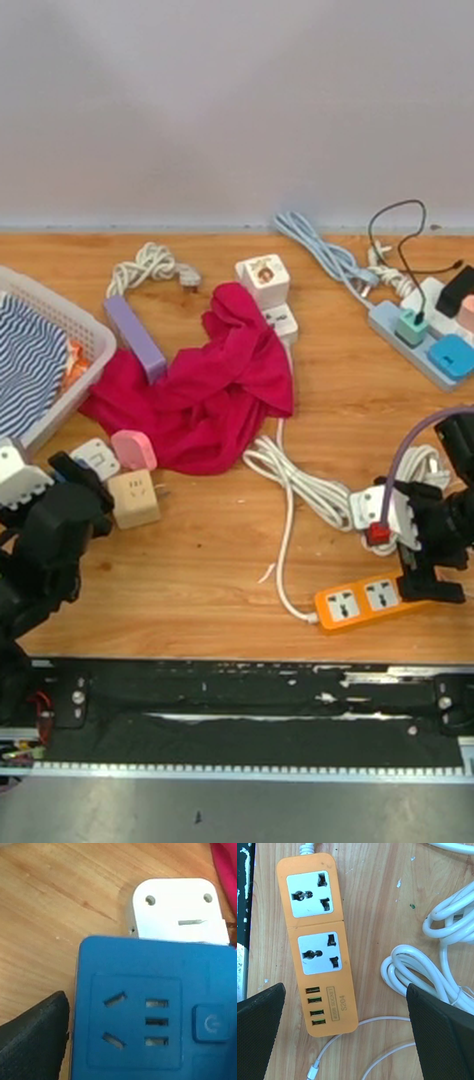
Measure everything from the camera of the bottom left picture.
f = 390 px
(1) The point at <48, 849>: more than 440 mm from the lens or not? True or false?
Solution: false
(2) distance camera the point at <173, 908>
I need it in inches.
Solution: Approximately 8.4 in.
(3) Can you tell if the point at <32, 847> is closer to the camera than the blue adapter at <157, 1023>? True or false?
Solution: false
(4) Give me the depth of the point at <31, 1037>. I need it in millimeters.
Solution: That's 112 mm.
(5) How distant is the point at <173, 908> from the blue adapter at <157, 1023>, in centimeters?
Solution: It comes to 10.1 cm.
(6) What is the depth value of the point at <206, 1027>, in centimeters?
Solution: That's 12.5 cm.
